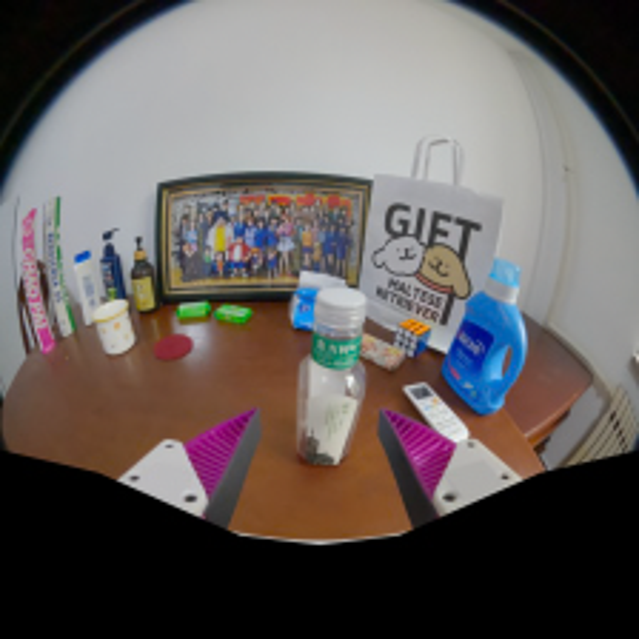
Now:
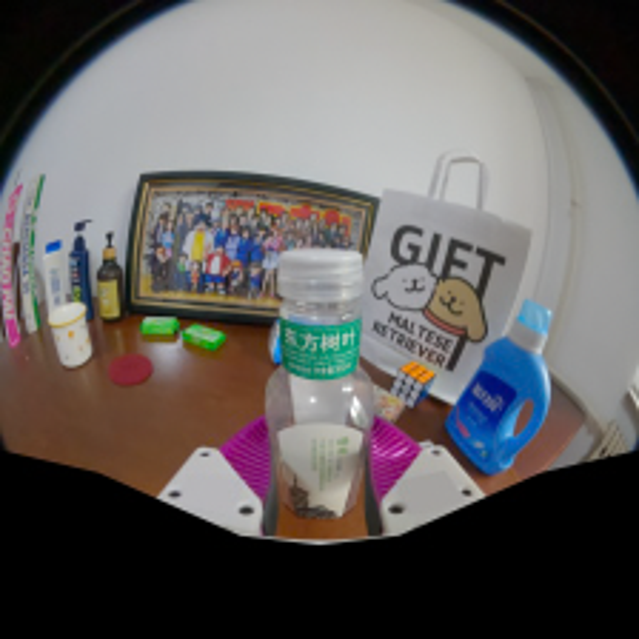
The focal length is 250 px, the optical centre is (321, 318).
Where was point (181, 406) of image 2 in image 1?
[221, 368]
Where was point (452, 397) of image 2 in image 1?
[444, 347]
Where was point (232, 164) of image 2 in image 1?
[240, 164]
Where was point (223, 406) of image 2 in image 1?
[256, 364]
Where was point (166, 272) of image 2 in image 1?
[194, 264]
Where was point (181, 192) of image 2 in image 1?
[197, 195]
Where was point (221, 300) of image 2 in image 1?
[244, 282]
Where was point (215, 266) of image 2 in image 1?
[237, 254]
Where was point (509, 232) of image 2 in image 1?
[482, 202]
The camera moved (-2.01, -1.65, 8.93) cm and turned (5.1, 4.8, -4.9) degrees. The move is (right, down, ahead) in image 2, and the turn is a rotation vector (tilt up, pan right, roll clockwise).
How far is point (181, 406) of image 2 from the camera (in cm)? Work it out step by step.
Same point in image 1: (221, 368)
Lens distortion: too large to triangulate
Depth: about 28.7 cm
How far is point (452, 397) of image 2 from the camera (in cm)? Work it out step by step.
Same point in image 1: (444, 347)
Lens distortion: too large to triangulate
Depth: about 38.6 cm
